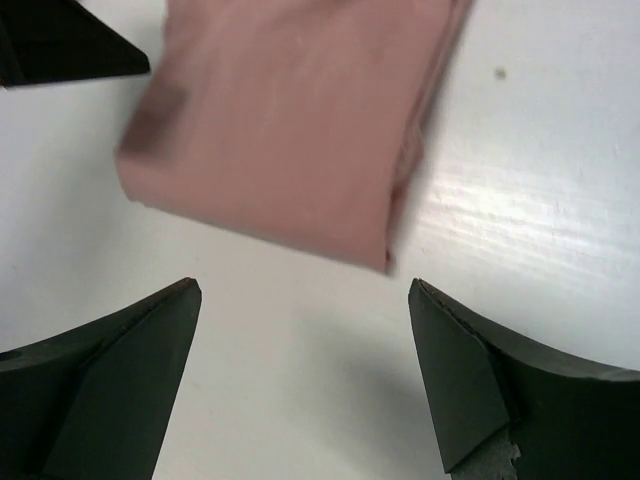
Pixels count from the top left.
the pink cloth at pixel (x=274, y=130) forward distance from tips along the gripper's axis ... 16.5 cm
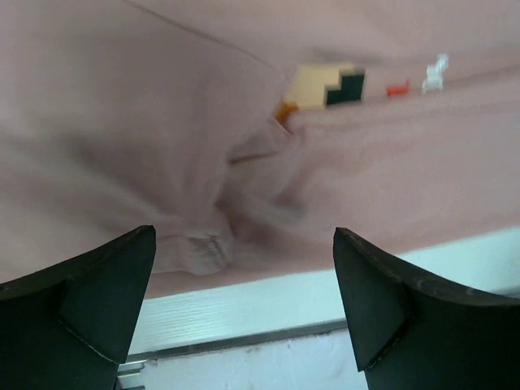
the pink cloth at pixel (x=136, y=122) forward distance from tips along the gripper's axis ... 4.0 cm
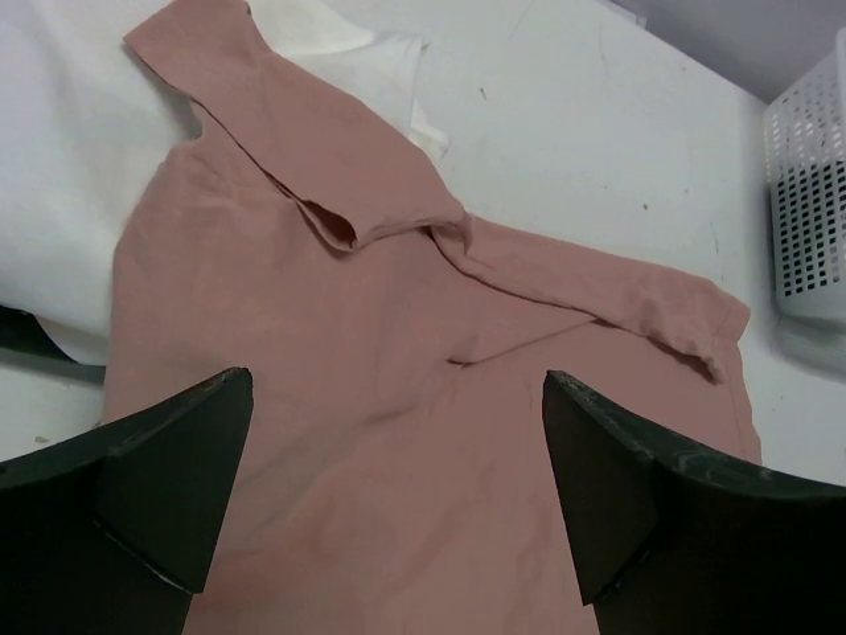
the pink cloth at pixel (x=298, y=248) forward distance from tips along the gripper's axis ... 11.4 cm
